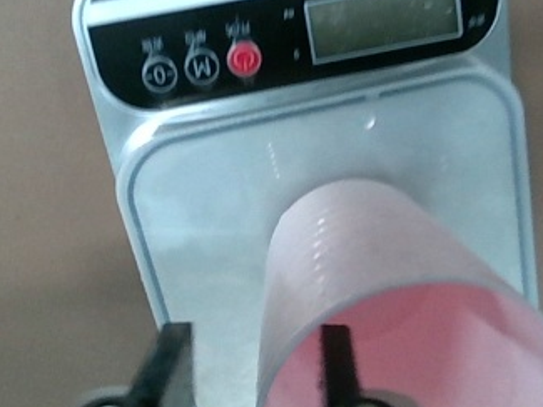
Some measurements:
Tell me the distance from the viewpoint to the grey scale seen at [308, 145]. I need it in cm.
I'd estimate 22.6 cm.
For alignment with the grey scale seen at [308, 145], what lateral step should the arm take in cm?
For the grey scale seen at [308, 145]: 1.5 cm right.
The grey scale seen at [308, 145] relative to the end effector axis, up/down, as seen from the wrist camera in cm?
Target offset 4.7 cm up.
